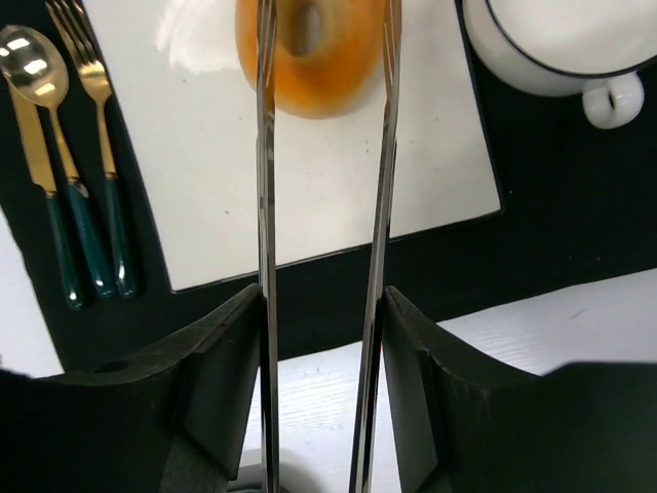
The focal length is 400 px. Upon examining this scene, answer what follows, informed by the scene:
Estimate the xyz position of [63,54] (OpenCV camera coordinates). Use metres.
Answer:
(-0.182, -0.125, 0.264)

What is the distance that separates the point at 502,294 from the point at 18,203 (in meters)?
0.339

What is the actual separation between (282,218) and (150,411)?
197 millimetres

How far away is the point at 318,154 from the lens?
247 mm

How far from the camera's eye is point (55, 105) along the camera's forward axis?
10.64 inches

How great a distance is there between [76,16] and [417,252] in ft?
0.862

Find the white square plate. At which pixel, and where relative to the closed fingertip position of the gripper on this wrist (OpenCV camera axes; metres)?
[308,195], offset (-0.012, -0.049, 0.101)

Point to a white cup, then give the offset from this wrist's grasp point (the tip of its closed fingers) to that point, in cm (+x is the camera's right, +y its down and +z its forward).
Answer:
[554, 41], offset (11.4, -12.0, 4.9)

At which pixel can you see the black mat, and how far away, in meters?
(554, 236), 0.240 meters

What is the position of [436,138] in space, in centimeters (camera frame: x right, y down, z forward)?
(5.8, -6.2, 23.5)

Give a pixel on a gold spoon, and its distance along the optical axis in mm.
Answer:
(63,144), 273 mm

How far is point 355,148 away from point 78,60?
0.192 m

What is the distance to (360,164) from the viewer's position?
0.244 meters

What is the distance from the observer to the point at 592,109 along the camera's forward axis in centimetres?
20.9

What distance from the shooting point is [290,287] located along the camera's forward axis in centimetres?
26.4

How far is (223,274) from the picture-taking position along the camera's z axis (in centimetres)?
25.9

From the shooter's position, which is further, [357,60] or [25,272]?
[25,272]

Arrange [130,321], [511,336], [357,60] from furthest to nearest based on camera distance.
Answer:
[130,321] → [511,336] → [357,60]

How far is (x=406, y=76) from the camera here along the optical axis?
234mm

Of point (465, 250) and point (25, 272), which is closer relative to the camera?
point (465, 250)

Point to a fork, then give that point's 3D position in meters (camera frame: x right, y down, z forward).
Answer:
(106, 145), at (-0.156, -0.066, 0.268)

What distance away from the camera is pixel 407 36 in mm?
230
